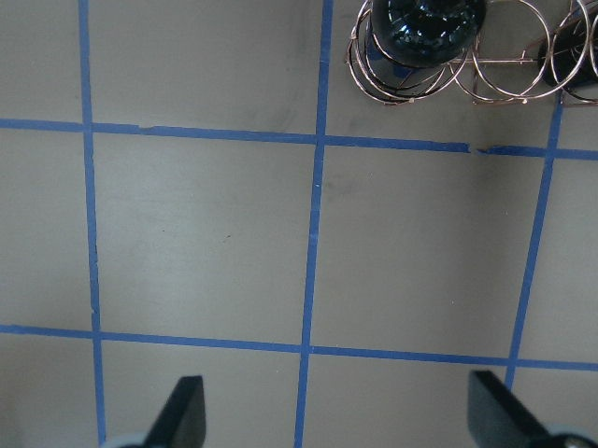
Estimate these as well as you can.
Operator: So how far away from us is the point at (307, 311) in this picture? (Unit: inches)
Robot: 19
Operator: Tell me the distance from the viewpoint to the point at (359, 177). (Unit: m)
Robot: 0.45
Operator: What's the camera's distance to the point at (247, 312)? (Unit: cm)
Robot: 49
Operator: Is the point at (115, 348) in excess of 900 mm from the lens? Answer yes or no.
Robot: no
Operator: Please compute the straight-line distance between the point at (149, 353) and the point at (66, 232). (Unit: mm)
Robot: 166
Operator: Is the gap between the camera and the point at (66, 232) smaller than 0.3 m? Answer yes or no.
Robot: no
